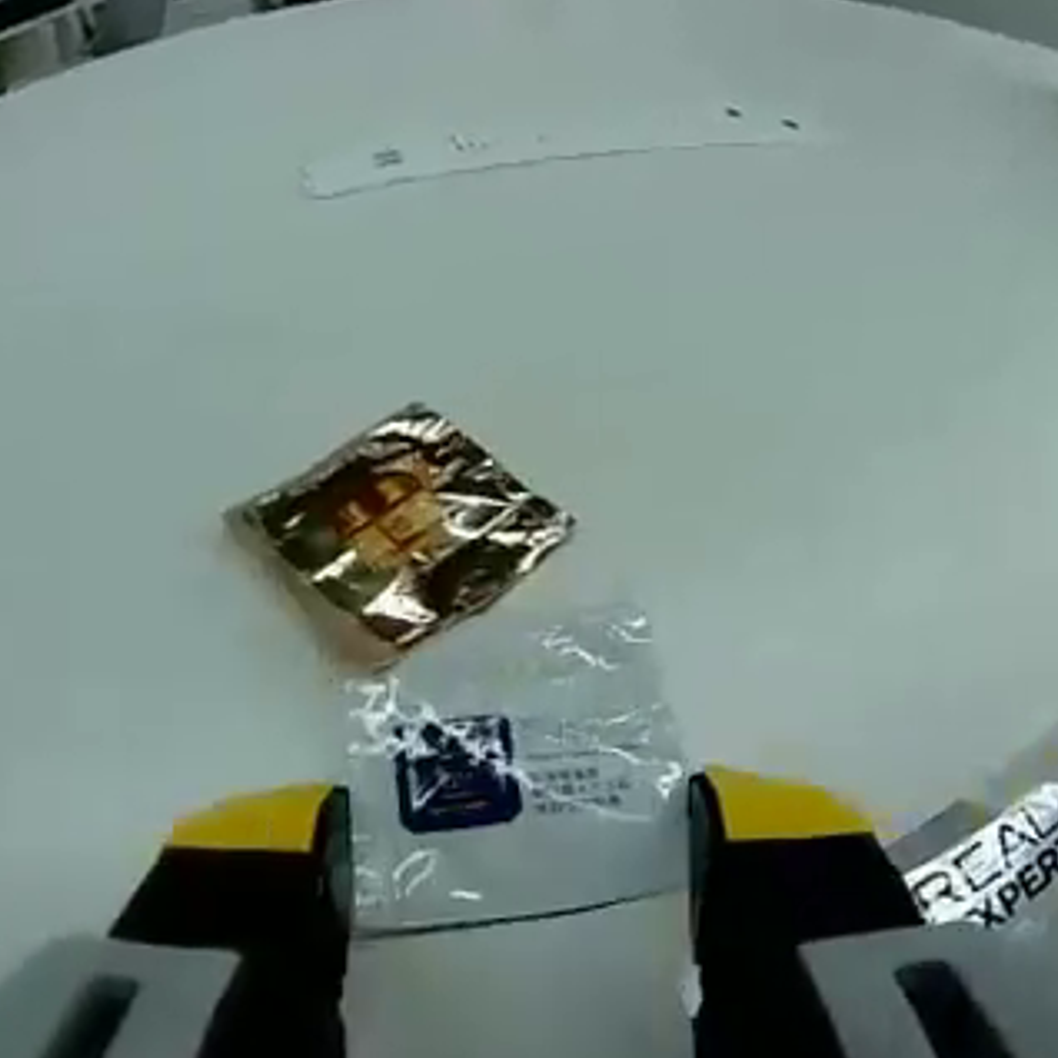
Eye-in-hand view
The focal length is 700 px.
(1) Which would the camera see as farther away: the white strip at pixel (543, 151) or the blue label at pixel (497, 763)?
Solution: The white strip.
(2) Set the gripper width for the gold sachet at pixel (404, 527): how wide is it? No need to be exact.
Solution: 0.06 m.
